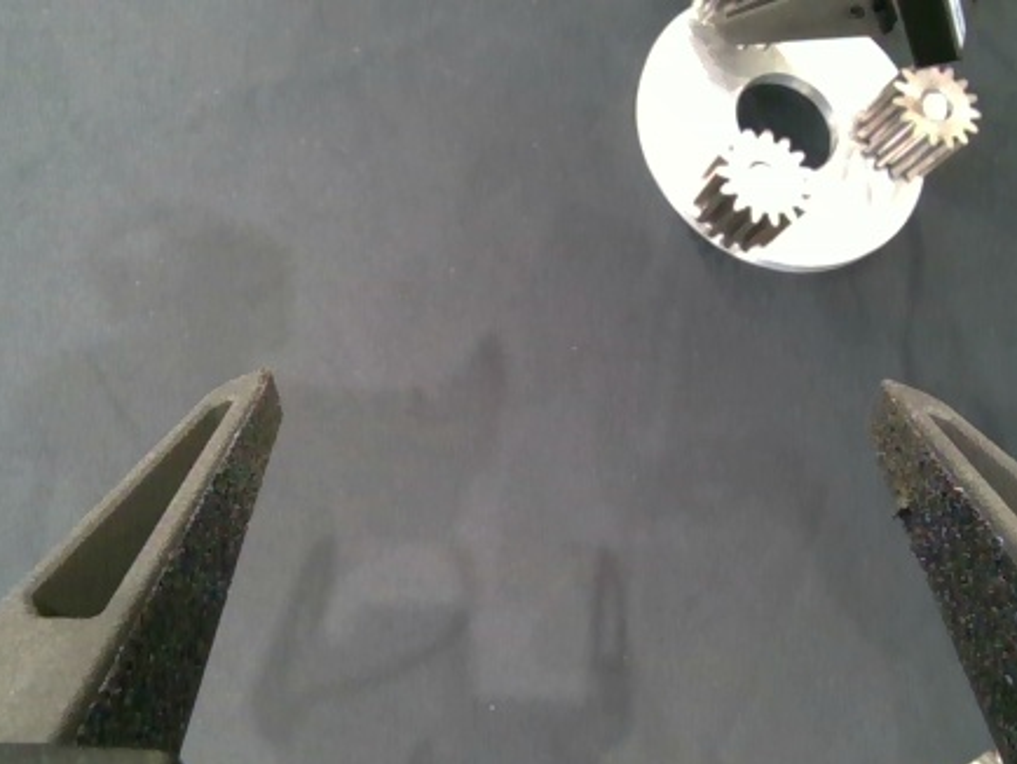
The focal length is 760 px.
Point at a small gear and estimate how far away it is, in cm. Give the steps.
Position in the image: (915, 127)
Endpoints: (884, 88), (950, 154)
Apparent size = √((950 − 884)² + (154 − 88)²) = 93 px
True size ≈ 3.5 cm
Distance = focal length × true size / apparent size = 760 × 3.5 / 93 = 28.6 cm
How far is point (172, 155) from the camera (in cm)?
26.4
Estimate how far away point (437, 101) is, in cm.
28.9
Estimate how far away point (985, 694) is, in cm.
9.3
